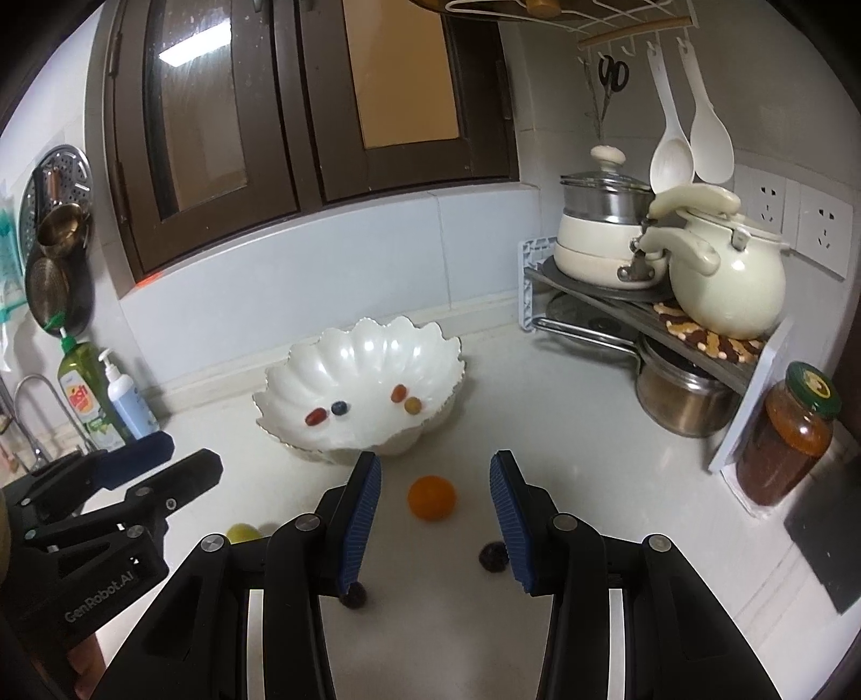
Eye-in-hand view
Assuming the white scalloped bowl seen at (357, 365) stays put, should the orange fruit seen at (431, 497) be carried down or up in the picture to reach it? Answer: Up.
width of the orange fruit seen at (431, 497) more than 3 centimeters? True or false? Answer: True.
In this photo, which way must the blueberry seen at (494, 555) travel vertically to reach the cream pot seen at (706, 268): up or down? Answer: Up.
Left or right: which way does the blueberry travel to reach the cream pot seen at (706, 268) in this shot? Answer: Right.
Horizontal position check: is the cream pot seen at (706, 268) right or left of the white scalloped bowl seen at (357, 365) in the image? Answer: Right.
In terms of distance from the camera, is the cream pot seen at (706, 268) closer or farther than the white scalloped bowl seen at (357, 365)? Answer: Closer.
to bring the blueberry to the white scalloped bowl seen at (357, 365), closer to camera or farther from camera? Answer: Farther.
The white scalloped bowl seen at (357, 365) is staying where it is; to get the orange fruit seen at (431, 497) there, must it go farther from the camera or closer to it? Answer: Farther.
